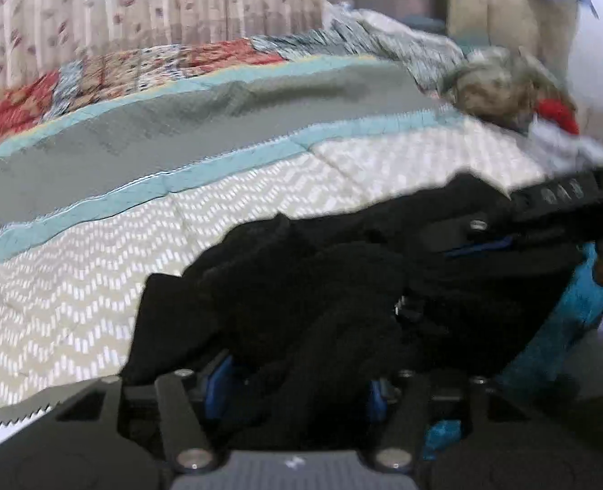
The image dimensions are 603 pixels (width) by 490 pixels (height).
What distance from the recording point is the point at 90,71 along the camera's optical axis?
78.9 cm

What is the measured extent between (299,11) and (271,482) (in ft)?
5.568

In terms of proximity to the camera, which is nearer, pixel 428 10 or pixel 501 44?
pixel 501 44

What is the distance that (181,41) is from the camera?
1.142 metres

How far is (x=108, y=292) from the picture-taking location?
0.287 m

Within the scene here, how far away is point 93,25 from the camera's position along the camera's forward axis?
0.882m

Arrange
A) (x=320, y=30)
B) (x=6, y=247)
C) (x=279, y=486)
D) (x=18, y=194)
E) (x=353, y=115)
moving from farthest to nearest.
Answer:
(x=320, y=30) → (x=353, y=115) → (x=18, y=194) → (x=6, y=247) → (x=279, y=486)

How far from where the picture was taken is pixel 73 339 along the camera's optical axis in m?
0.237

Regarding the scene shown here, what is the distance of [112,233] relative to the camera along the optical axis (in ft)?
1.229

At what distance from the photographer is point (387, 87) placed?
785 mm

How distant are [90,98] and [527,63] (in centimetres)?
103.4

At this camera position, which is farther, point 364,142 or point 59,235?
point 364,142

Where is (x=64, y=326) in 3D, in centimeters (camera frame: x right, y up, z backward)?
(-21.8, -6.9, -24.8)

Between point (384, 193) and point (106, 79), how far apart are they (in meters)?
0.912

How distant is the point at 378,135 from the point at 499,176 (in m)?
0.223

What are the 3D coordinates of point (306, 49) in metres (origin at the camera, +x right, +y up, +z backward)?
(0.018, 0.623, -0.948)

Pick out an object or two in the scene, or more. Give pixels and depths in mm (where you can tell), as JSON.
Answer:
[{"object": "black pants", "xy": [286, 294]}, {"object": "quilt", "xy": [60, 308], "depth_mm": 264}]

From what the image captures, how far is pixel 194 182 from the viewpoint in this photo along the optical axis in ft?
1.557
